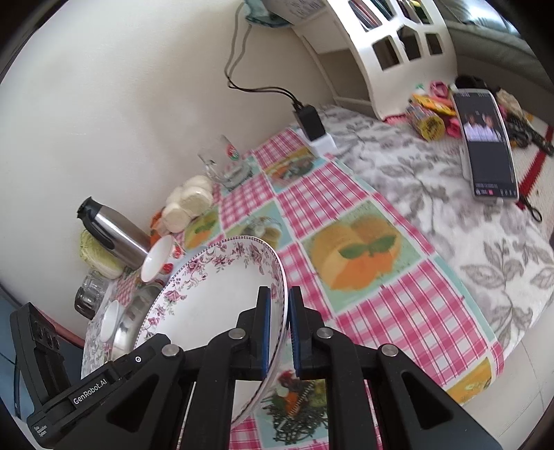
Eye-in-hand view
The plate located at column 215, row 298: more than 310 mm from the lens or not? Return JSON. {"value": false}
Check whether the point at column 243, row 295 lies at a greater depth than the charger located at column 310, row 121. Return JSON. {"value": false}
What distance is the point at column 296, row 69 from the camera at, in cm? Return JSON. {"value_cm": 49.4}
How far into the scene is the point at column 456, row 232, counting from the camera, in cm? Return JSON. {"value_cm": 17.5}
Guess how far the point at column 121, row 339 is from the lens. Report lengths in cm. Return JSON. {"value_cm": 30.8}
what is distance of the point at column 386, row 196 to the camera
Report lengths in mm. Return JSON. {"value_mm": 259}
